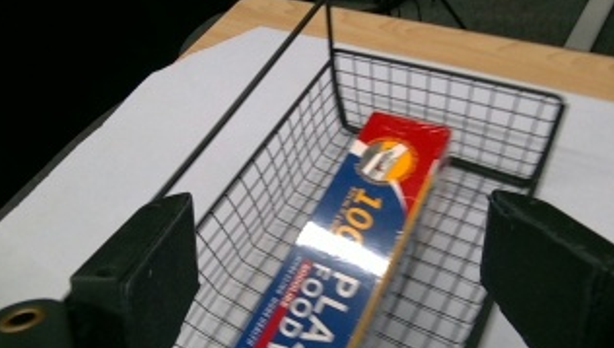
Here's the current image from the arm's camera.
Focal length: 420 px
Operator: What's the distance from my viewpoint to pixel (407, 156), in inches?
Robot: It's 9.9 in away.
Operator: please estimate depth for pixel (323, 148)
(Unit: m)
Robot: Depth: 0.345 m.
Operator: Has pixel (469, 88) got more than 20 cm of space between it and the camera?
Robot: Yes.
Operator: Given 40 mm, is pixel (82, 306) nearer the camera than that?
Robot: No.
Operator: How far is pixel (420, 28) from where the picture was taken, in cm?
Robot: 43.8 cm or so.
